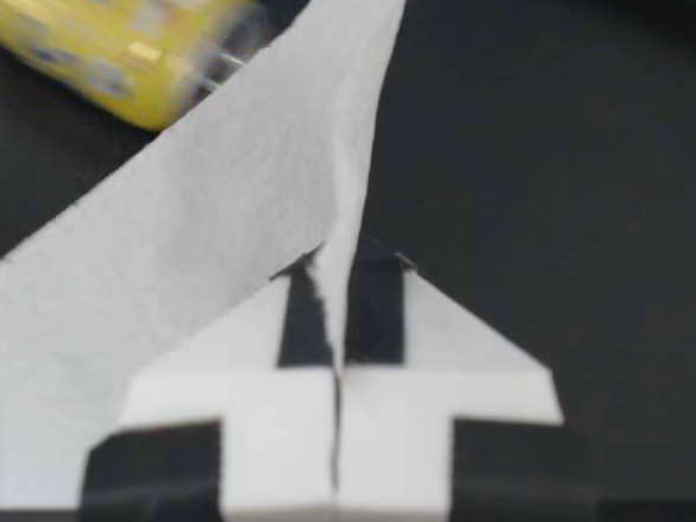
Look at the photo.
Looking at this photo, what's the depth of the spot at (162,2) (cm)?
26.4
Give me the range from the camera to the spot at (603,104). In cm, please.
32.6
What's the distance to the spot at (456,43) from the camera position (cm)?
33.8
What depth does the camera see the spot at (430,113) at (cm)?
32.0
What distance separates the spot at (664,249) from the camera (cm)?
29.6
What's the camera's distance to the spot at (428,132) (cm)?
31.5
